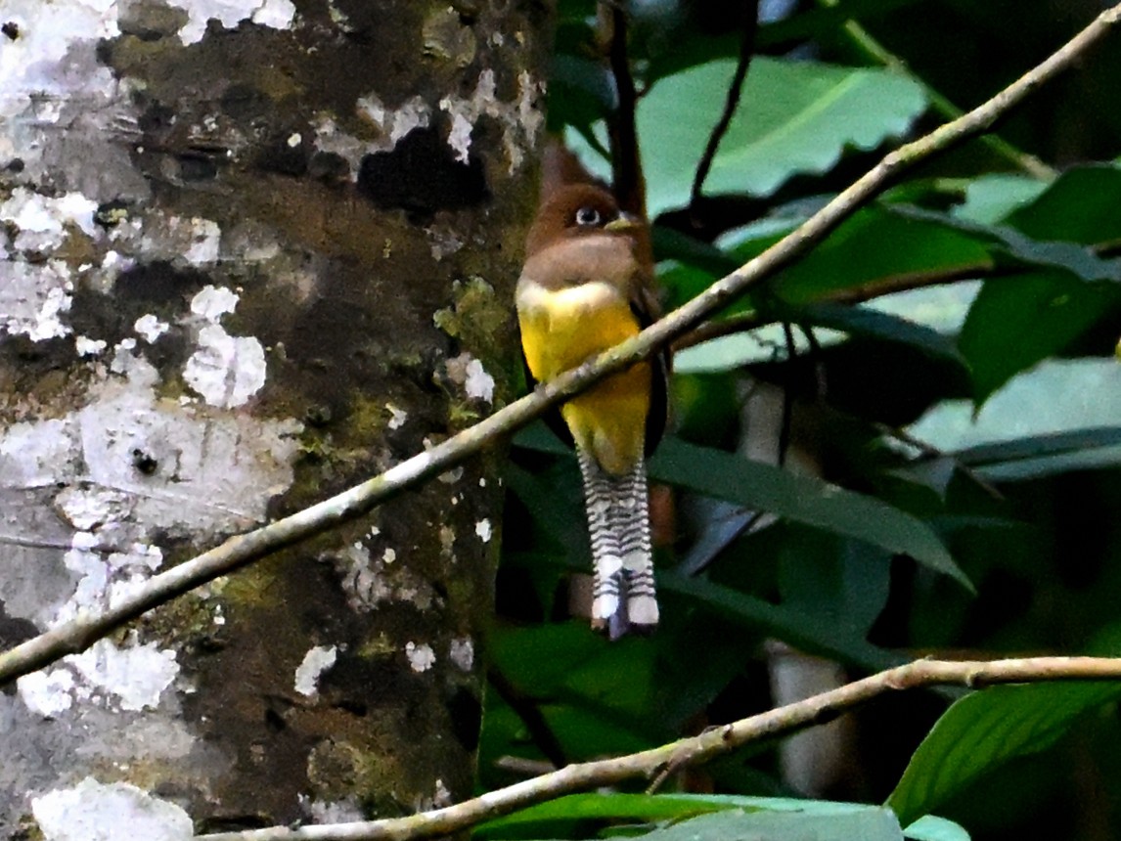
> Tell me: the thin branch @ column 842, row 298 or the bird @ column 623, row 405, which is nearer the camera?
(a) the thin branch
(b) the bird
b
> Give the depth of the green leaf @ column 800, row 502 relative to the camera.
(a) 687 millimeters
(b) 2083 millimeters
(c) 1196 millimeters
c
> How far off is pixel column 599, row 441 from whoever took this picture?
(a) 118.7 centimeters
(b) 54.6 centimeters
a
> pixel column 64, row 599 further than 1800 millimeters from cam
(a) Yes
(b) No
b
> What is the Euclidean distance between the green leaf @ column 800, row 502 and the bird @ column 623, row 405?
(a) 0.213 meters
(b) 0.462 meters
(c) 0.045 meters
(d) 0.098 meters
d
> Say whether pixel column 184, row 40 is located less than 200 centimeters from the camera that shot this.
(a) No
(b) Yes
b
